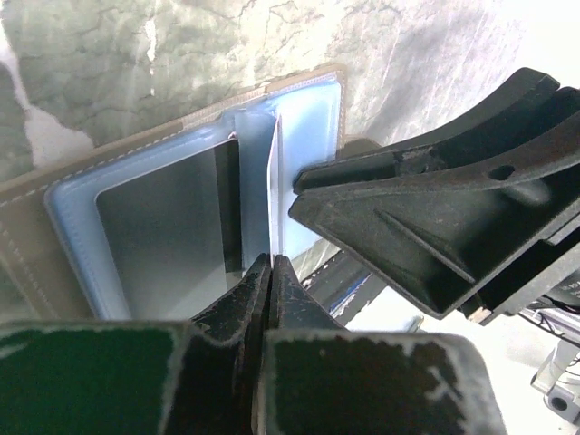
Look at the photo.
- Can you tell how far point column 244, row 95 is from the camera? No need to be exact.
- I'd estimate 14 centimetres.
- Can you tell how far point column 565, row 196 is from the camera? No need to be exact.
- I'd estimate 12 centimetres.
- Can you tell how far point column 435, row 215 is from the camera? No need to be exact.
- I'd estimate 14 centimetres.
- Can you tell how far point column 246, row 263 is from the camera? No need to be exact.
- I'd estimate 16 centimetres.
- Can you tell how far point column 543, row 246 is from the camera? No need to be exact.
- I'd estimate 14 centimetres.
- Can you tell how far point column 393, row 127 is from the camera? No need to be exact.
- I'd estimate 26 centimetres.
